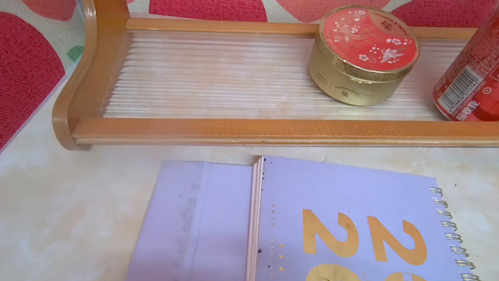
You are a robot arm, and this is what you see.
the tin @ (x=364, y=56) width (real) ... 89 mm
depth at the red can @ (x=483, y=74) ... 207 mm
